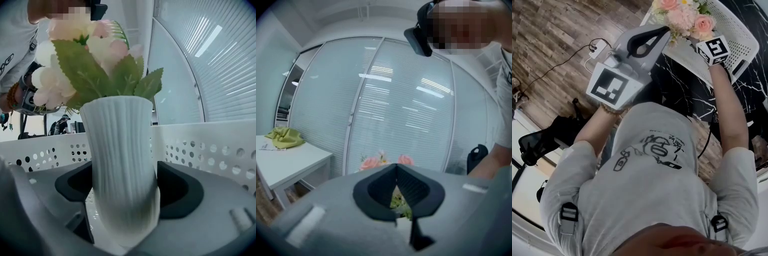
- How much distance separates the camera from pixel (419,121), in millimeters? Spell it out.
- Seven hundred thirteen millimetres
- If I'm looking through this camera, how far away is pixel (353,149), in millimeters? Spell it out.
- Seven hundred nine millimetres
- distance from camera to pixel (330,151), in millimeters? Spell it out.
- Six hundred eighty-five millimetres
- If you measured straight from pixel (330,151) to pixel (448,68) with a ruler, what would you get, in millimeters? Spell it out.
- One thousand nine hundred seven millimetres
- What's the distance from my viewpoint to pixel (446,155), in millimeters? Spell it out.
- Seven hundred millimetres
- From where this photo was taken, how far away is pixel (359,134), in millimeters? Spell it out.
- Seven hundred thirteen millimetres
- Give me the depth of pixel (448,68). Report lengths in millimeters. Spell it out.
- Seven hundred seventeen millimetres
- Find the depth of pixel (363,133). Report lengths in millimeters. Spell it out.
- Seven hundred fourteen millimetres
